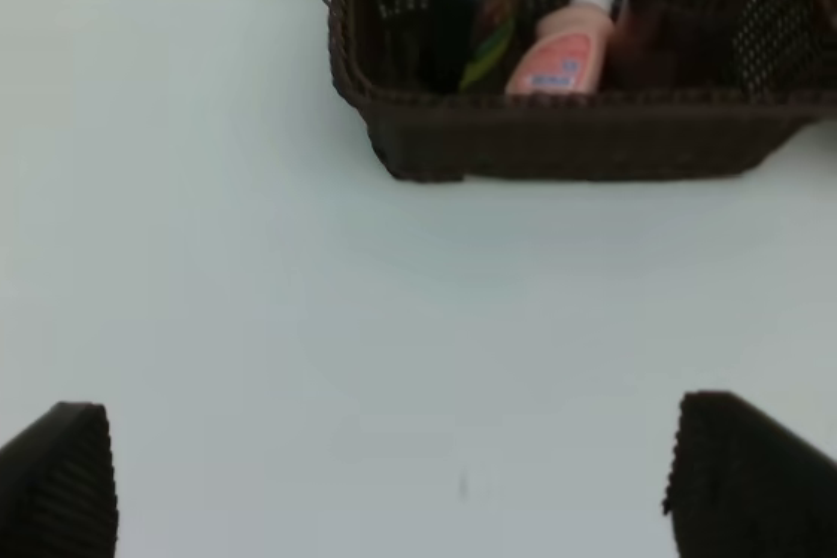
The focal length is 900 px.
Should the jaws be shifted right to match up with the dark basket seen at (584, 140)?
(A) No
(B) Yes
(B) Yes

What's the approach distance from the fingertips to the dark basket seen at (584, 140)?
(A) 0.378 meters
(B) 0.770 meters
(A) 0.378 meters

